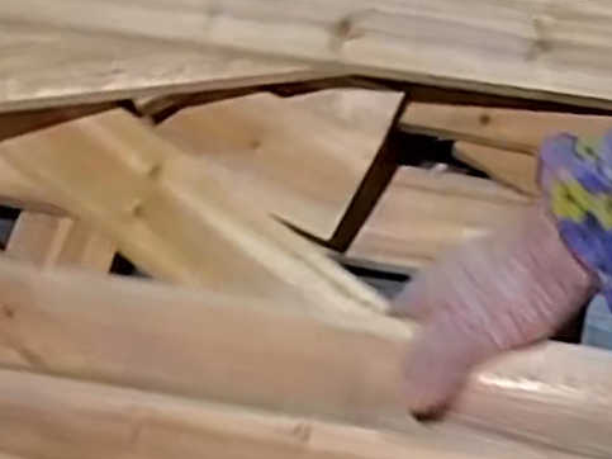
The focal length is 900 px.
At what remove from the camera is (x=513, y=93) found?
60.5 cm

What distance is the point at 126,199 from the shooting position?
2.072 ft

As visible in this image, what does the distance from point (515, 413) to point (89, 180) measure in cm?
33.7

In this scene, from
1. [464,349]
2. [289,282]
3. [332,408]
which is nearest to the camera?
[464,349]

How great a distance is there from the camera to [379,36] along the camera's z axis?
611mm

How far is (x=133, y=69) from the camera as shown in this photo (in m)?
0.623

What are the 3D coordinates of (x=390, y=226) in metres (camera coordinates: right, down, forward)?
(0.060, -0.002, 0.637)

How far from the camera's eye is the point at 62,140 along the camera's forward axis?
2.132 feet

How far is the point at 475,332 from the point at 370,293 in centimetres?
14.9

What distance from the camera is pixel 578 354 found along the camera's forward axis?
0.447m

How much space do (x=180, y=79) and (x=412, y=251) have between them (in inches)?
7.79

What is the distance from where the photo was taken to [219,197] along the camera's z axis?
612 millimetres

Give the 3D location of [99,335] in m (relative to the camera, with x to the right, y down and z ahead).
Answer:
(-0.121, 0.062, 0.554)

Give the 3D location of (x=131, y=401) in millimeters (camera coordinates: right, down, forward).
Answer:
(-99, 98, 537)

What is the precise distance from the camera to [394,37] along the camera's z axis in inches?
24.10

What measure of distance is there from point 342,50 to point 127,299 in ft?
0.717

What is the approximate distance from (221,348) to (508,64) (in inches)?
10.57

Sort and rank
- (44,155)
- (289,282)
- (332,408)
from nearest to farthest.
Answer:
(332,408)
(289,282)
(44,155)

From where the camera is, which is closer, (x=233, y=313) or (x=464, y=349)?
(x=464, y=349)

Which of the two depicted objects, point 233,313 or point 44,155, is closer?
point 233,313

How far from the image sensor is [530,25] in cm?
61.3

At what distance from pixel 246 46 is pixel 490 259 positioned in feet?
0.851

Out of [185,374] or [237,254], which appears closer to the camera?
[185,374]
